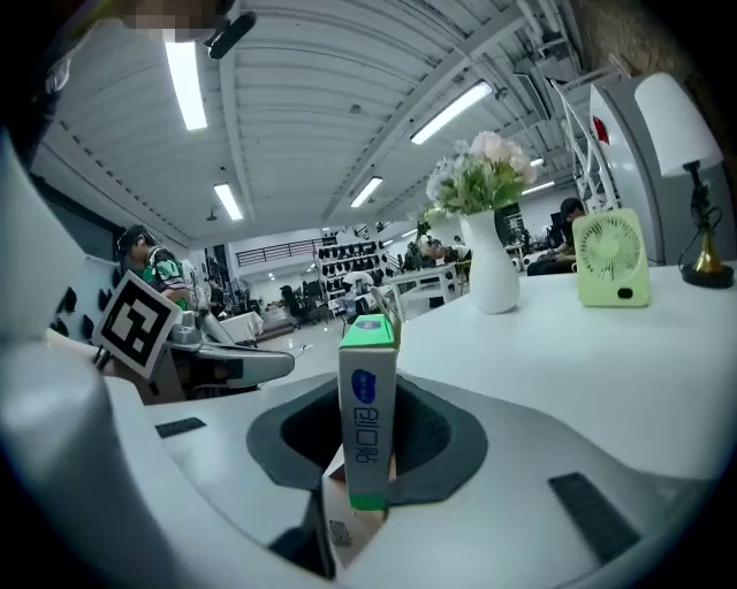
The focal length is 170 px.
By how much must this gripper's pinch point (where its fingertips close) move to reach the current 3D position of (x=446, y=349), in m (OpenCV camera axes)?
(0.113, 0.030, 0.120)

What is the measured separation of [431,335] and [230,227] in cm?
503.8

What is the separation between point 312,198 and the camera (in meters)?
3.600

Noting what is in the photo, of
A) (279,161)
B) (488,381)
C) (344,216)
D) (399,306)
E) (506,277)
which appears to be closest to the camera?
(488,381)

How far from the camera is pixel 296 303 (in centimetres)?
412.4

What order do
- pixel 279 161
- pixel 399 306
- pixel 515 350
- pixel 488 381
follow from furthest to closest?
pixel 279 161 → pixel 399 306 → pixel 515 350 → pixel 488 381

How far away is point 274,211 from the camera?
3.621 meters

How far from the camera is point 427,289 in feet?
5.949

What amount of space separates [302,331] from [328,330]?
2.584 feet

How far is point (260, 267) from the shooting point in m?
4.406

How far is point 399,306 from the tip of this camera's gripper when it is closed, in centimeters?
168.6

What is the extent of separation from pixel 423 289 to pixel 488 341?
67.66 inches

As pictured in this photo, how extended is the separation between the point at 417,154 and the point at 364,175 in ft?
3.611

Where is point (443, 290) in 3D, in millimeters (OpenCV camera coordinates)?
(650, 4, 1486)

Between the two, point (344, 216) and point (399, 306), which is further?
point (344, 216)

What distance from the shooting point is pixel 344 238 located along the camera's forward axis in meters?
4.842

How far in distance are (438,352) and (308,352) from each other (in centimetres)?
249.4

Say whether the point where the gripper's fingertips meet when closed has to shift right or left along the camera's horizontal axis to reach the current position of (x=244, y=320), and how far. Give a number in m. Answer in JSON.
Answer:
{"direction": "left", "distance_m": 1.747}

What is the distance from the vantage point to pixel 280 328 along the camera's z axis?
387.2 centimetres

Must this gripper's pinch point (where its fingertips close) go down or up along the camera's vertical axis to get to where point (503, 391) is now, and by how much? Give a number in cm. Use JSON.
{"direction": "down", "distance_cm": 3.6}

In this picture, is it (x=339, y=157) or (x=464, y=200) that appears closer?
(x=464, y=200)

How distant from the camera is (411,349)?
0.847 ft

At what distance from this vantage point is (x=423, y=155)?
274.0cm

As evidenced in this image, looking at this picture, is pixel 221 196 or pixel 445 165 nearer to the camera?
pixel 445 165

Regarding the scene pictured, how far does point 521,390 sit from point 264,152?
308.2cm

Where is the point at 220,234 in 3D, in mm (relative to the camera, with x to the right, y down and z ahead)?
(-3789, -1414, 3488)

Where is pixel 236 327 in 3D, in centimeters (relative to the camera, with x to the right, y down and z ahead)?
(-187.8, 52.2, 206.6)
